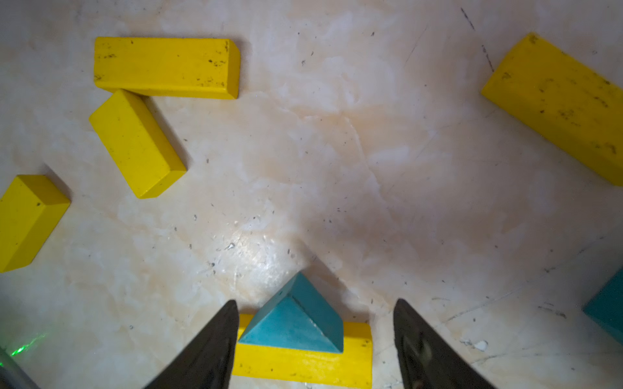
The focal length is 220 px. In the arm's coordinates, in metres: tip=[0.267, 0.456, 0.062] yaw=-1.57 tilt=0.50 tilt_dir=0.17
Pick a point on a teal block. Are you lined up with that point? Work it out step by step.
Teal block: at (297, 322)
Where the gripper would land: (320, 276)
Offset right in the image ≈ -0.011 m
Offset up in the image ≈ -0.016 m
Image right, in the arm's axes = (cos(yaw), sin(yaw)) = (cos(-1.57), sin(-1.57)) = (0.001, -1.000)
Image up, in the arm's axes = (-sin(yaw), cos(yaw)) = (1.000, 0.001)
Move = offset right × image right + offset up × image up = -0.011 × (0.001, -1.000) + (-0.016) × (1.000, 0.001) = (-0.016, 0.011) m
Target = tip + move = (0.267, 0.456) + (-0.016, 0.011) = (0.251, 0.467) m
Distance to move = √((-0.016)² + 0.011²) = 0.019 m
Lined up (within 0.02 m)? 0.019 < 0.02, so yes
